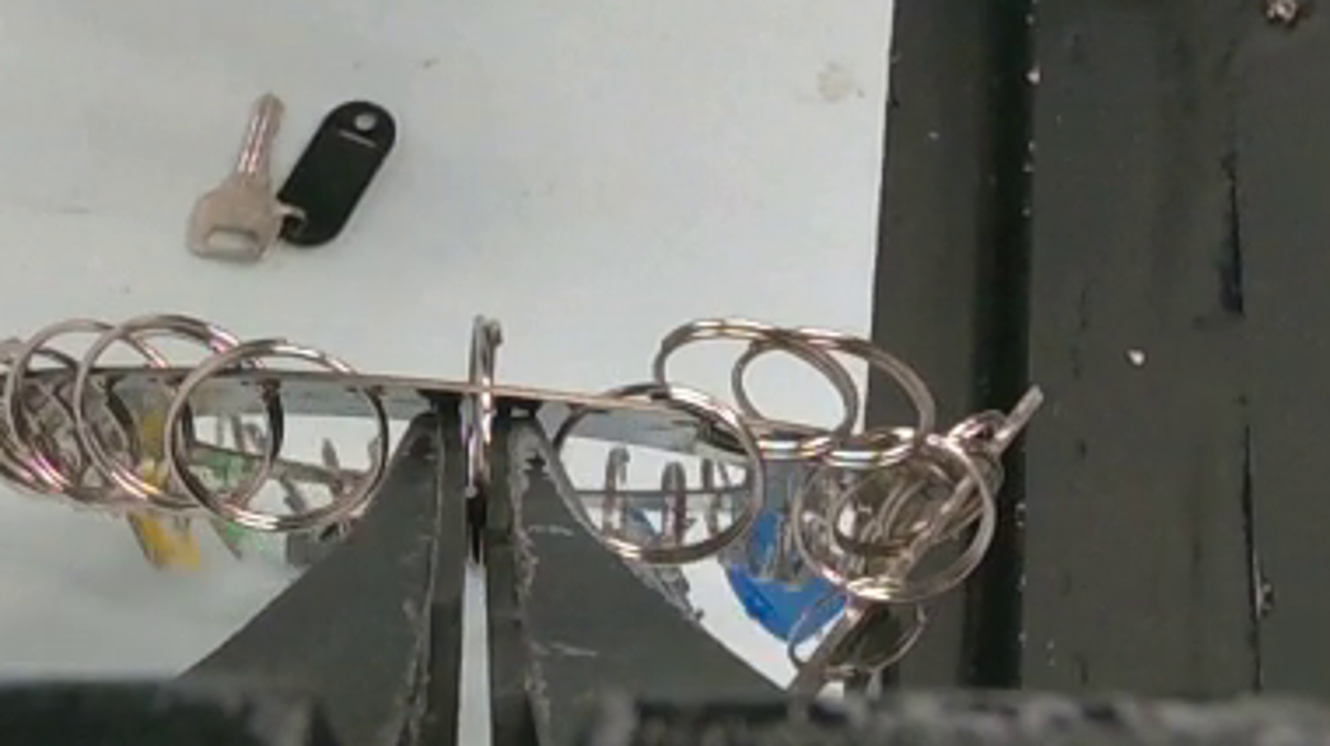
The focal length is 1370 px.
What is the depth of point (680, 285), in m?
0.379
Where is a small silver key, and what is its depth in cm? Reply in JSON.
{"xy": [236, 225], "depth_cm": 37.5}
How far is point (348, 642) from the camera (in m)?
0.086
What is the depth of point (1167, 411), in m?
0.365
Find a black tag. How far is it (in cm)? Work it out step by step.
Pixel: (351, 145)
Edge pixels: (290, 244), (374, 106)
Apparent size = √((374 - 290)² + (244 - 106)²) = 162 px
Real size ≈ 4.8 cm
Distance from the camera = focal length × real size / apparent size = 1370 × 4.8 / 162 = 40.6 cm
